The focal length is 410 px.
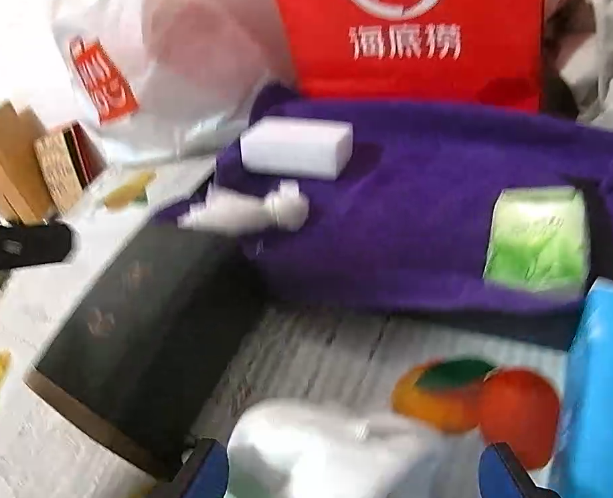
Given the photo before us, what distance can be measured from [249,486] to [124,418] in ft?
0.25

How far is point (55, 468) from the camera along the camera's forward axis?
19.8cm

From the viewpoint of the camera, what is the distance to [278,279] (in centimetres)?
22.1

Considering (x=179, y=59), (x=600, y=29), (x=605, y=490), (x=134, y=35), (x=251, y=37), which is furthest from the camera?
(x=251, y=37)

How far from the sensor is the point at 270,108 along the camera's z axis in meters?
0.39

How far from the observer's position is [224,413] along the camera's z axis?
0.20 meters

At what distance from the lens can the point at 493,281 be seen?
0.640 ft

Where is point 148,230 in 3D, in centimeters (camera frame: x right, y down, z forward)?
(-9.3, -1.4, 23.3)

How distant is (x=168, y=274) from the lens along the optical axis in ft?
0.64

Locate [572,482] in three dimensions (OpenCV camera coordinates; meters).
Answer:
(0.080, 0.067, 0.090)

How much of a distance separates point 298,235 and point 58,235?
0.16 m

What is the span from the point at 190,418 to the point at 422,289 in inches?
5.23

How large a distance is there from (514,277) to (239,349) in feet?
0.51

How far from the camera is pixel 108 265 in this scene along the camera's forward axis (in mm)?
219

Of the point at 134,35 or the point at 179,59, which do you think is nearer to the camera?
the point at 134,35

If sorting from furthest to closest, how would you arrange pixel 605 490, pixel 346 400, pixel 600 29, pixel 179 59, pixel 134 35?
pixel 179 59, pixel 134 35, pixel 600 29, pixel 346 400, pixel 605 490

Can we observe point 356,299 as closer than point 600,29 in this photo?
Yes

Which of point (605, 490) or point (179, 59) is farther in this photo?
point (179, 59)

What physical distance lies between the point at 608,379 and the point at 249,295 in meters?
0.18

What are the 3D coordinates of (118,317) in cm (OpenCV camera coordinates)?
(-9.1, 2.9, 18.3)

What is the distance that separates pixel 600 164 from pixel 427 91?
159 mm

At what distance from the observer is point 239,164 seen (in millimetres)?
334

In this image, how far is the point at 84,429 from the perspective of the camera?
5.67 inches
